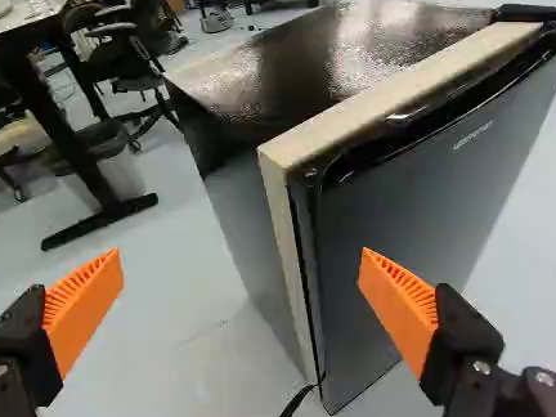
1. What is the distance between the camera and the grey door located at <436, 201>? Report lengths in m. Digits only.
0.43
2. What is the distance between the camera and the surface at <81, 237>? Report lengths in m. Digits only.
1.35
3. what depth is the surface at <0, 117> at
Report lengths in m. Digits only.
1.48
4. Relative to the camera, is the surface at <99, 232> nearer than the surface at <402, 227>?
no
